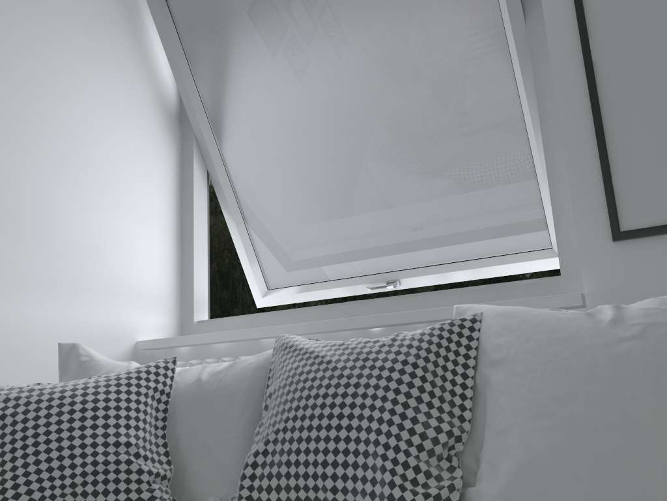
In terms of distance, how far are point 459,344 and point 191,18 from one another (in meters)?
1.68

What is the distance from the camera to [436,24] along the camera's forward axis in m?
1.83

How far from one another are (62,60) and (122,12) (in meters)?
0.39

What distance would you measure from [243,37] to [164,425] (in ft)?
4.71

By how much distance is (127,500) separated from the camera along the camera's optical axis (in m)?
1.13

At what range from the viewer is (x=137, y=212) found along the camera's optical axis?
81.6 inches

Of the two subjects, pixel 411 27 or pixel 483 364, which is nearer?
pixel 483 364

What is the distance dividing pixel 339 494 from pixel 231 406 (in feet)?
1.31

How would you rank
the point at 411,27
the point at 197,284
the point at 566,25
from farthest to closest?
1. the point at 197,284
2. the point at 411,27
3. the point at 566,25

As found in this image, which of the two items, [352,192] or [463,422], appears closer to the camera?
[463,422]

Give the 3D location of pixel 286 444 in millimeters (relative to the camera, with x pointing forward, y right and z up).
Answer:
(1088, -88, -365)

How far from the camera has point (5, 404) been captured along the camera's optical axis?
1.18 m

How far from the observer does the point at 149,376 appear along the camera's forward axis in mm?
1299

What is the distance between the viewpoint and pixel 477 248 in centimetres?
203

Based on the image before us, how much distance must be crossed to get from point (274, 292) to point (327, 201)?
0.49 metres

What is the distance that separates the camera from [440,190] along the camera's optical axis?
79.3 inches

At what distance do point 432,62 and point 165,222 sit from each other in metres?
1.13

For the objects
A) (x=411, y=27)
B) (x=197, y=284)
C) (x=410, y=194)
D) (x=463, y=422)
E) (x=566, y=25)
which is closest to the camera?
(x=463, y=422)

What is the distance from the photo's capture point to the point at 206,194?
232 cm

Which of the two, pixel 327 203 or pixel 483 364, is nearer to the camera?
pixel 483 364

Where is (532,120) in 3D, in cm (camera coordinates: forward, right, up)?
(178, 61, 40)

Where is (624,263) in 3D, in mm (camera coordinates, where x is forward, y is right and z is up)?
(1340, 675, -29)

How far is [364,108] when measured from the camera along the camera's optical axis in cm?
202
